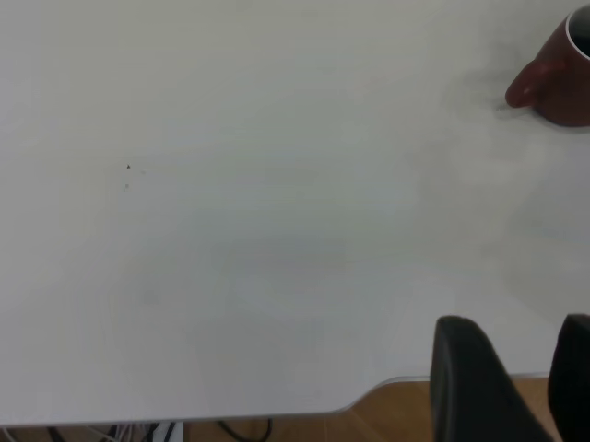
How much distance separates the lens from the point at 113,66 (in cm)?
60.4

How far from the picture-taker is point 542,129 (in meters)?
0.577

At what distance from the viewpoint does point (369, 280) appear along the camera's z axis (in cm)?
50.5

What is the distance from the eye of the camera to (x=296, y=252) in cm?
51.5

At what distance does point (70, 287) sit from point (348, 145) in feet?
0.957

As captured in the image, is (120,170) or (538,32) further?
(538,32)

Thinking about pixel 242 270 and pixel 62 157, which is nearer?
pixel 242 270

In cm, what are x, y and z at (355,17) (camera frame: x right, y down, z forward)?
(6.1, -23.8, 63.9)

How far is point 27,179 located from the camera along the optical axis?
21.42 inches

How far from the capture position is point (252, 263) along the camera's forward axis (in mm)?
510

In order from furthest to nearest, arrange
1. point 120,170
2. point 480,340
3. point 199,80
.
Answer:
point 199,80, point 120,170, point 480,340

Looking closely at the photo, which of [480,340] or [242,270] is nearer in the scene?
[480,340]

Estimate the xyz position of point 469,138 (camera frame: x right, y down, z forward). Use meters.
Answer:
(0.169, -0.090, 0.571)

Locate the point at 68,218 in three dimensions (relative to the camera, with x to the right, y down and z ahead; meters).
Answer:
(-0.215, -0.008, 0.527)

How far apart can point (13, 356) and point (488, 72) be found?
533 mm

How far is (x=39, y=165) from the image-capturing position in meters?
0.551

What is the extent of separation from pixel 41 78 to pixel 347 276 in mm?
382

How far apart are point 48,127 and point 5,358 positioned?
231 millimetres

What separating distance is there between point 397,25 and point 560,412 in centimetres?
57.9

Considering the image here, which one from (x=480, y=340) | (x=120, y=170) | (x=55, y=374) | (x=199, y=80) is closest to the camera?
(x=480, y=340)

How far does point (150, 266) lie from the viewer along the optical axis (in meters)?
0.507

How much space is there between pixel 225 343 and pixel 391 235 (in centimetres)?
17.9

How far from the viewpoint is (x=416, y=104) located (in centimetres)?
58.8
